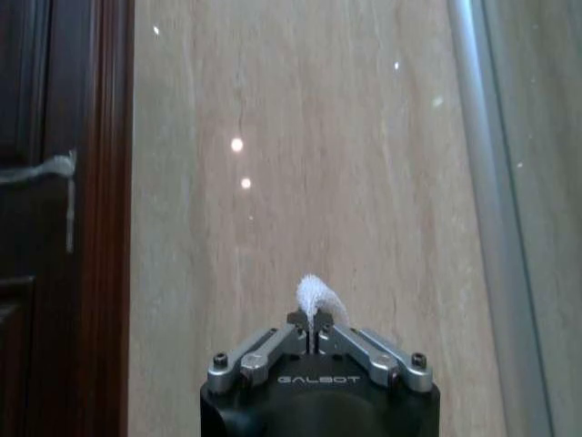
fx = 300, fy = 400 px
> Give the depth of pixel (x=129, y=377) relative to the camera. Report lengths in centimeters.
Pixel (x=129, y=377) sits about 36.0 centimeters away.
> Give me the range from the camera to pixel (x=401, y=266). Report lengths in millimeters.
Roughly 411 millimeters from the viewpoint.
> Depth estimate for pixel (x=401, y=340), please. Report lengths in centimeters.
Its depth is about 39.4 centimeters.
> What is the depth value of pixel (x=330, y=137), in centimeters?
43.1 centimeters.
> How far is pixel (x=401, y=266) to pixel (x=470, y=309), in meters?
Around 0.108 meters, point to point.
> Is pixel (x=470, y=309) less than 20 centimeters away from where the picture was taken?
no
